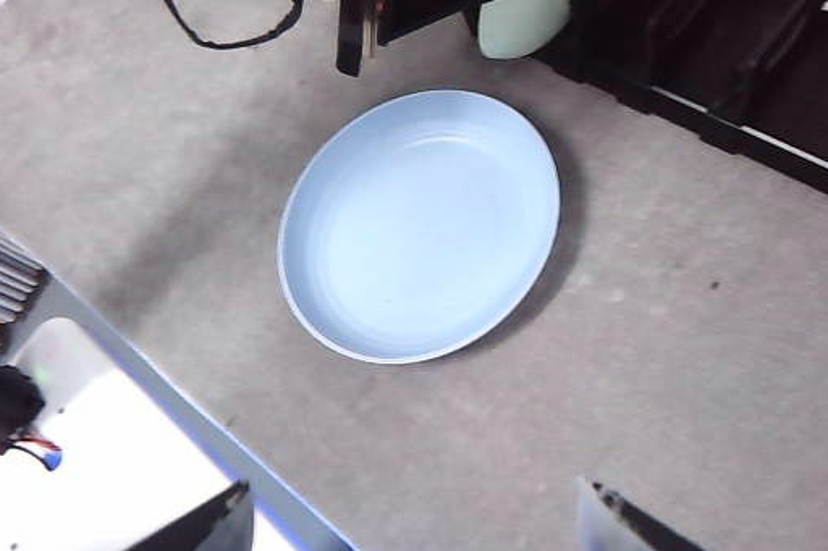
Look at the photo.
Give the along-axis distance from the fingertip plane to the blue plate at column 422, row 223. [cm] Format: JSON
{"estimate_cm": 39.3}
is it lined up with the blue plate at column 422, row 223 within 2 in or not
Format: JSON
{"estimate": true}
